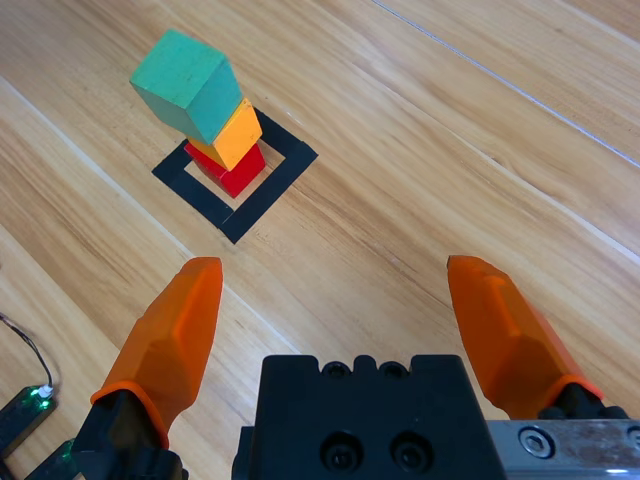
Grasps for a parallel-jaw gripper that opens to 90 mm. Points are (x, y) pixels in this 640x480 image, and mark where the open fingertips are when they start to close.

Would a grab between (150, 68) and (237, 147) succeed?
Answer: Yes

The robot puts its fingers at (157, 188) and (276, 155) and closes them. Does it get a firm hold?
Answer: No

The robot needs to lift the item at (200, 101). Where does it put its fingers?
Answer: [[138, 140], [260, 72]]

